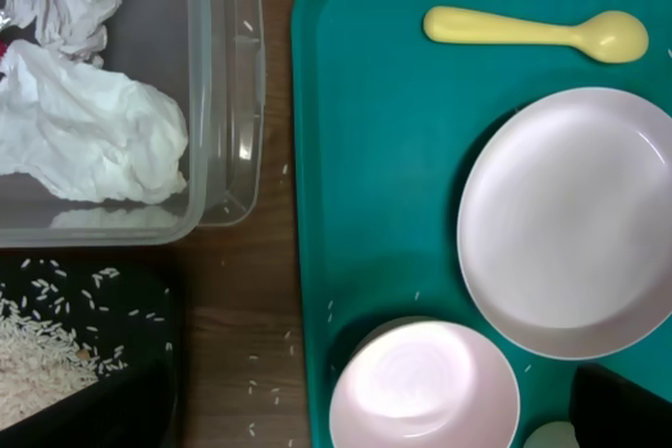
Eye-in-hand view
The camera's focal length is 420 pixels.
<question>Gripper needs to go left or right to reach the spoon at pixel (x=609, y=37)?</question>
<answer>right</answer>
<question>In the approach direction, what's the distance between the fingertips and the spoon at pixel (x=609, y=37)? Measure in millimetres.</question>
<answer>236 millimetres</answer>
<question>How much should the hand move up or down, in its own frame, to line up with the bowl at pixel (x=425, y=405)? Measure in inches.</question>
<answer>down 6.8 inches</answer>
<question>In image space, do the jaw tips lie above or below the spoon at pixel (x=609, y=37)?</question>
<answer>below</answer>
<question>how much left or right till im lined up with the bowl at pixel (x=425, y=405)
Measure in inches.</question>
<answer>right 1.5 inches</answer>
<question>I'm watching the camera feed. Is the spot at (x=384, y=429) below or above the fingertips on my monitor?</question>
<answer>below</answer>
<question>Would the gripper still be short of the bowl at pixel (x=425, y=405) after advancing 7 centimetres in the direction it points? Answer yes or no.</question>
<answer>yes</answer>
